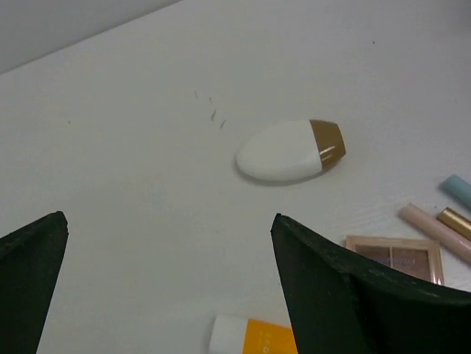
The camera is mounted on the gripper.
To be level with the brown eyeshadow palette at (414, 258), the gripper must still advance forty-nine millimetres.
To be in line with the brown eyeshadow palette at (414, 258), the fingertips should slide one hundred eighty-nine millimetres right.
